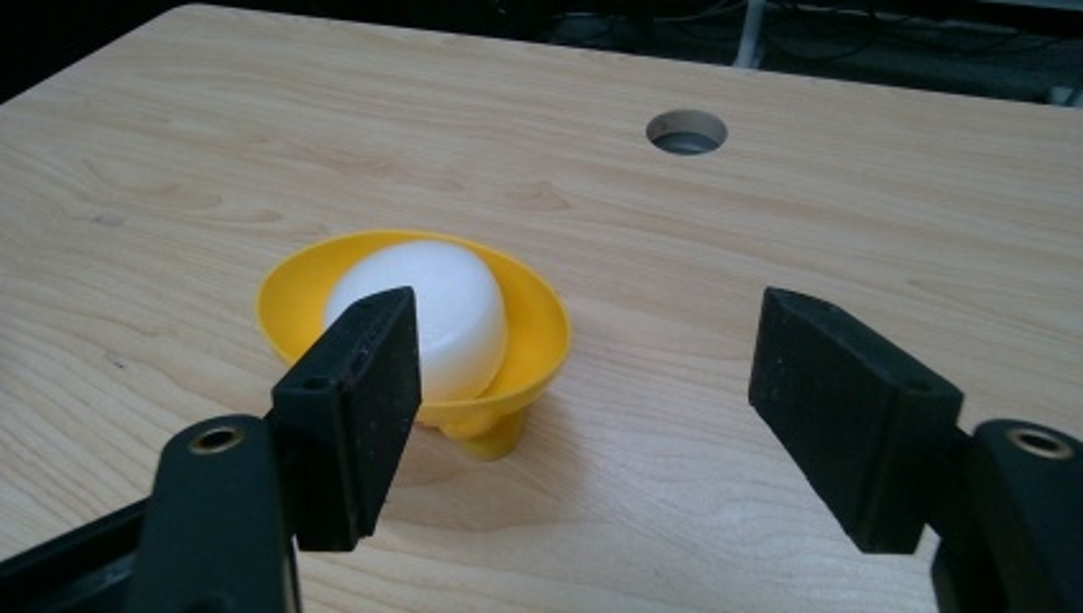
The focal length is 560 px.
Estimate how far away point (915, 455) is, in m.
0.069
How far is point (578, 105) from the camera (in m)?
0.381
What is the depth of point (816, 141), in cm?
33.2
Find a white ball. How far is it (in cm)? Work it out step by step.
Location: (438, 266)
Edge pixels: (360, 260), (500, 364)
Apparent size = √((500 - 360)² + (364 - 260)²) = 174 px
True size ≈ 6.6 cm
Distance = focal length · true size / apparent size = 560 · 6.6 / 174 = 21.2 cm
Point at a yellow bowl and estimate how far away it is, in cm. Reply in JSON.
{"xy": [478, 422], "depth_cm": 18.8}
